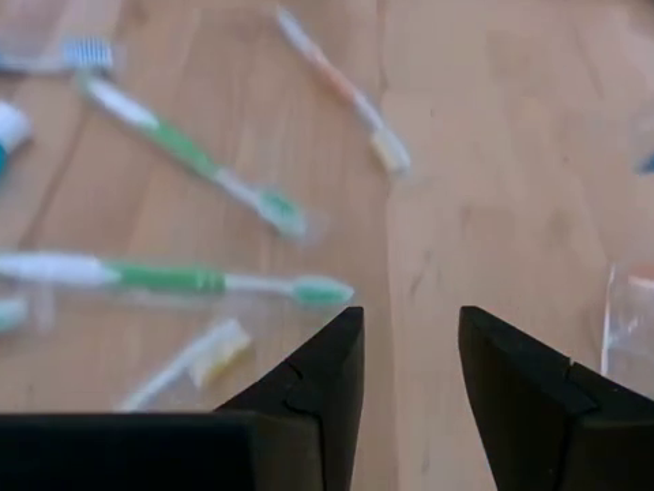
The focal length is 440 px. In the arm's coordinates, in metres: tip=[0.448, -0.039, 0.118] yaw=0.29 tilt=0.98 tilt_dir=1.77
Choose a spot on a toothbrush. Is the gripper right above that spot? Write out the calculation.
Toothbrush: at (274, 206)
Spot straight below the gripper: (360, 430)
Error right in the picture ≈ -0.051 m
Error up in the picture ≈ 0.114 m
Picture right, in the arm's axes = (cos(yaw), sin(yaw)) = (cos(0.29), sin(0.29)) = (0.958, 0.286)
Picture up, in the arm's axes = (-sin(yaw), cos(yaw)) = (-0.286, 0.958)
Move = error right × picture right + error up × picture up = -0.051 × (0.958, 0.286) + 0.114 × (-0.286, 0.958) = (-0.081, 0.095) m
New position = tip + move = (0.448, -0.039) + (-0.081, 0.095) = (0.367, 0.056) m
Distance to move = √((-0.081)² + 0.095²) = 0.125 m
Lined up (within 0.02 m)? 0.125 ≥ 0.02, so no
